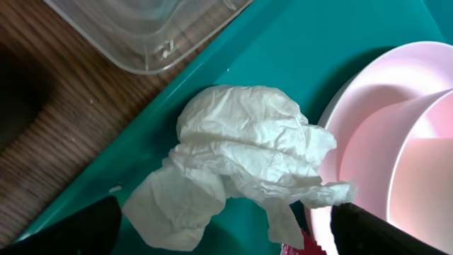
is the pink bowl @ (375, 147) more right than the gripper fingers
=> yep
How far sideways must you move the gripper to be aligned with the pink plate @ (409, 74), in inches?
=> right: 5.2 in
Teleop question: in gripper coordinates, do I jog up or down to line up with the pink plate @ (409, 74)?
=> up
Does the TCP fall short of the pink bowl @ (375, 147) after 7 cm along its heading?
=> nope
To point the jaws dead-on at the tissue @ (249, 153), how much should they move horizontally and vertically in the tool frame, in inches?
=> right: 0.4 in, up: 0.9 in
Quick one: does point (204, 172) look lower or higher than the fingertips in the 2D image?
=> higher
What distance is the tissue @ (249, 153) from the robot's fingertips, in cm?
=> approx. 2.6 cm
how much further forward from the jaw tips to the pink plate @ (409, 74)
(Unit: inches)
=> approx. 3.7 in
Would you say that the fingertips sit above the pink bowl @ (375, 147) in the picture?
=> nope
